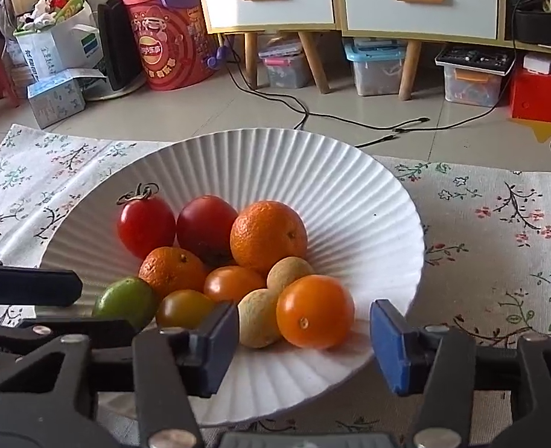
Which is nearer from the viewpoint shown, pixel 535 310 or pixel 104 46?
pixel 535 310

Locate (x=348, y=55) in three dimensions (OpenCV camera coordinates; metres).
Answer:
(0.184, -0.429, 1.083)

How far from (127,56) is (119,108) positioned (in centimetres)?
18.3

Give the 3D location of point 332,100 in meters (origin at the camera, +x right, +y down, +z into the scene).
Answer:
(0.148, -0.325, 1.150)

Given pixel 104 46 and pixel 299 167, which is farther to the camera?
pixel 104 46

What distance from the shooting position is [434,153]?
906mm

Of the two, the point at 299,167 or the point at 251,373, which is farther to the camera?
the point at 299,167

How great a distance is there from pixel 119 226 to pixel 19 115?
1663mm

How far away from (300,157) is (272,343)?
0.427ft

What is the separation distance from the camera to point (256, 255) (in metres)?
0.226

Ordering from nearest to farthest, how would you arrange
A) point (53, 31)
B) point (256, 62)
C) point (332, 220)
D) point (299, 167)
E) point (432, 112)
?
point (332, 220)
point (299, 167)
point (432, 112)
point (256, 62)
point (53, 31)

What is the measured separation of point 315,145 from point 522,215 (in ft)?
0.462

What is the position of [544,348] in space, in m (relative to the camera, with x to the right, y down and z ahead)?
(0.054, 0.026, 0.077)

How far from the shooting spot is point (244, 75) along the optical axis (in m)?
1.255

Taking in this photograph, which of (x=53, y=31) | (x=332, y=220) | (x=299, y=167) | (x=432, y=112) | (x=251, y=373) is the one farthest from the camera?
(x=53, y=31)

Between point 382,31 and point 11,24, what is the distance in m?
1.411

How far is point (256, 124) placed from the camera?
1.119 m

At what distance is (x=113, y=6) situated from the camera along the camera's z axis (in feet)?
4.021

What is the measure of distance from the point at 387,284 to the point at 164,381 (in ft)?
0.477

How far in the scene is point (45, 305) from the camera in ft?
0.646

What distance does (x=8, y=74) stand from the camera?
5.496ft

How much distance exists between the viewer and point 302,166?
0.934 feet

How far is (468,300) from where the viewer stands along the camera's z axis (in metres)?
0.217
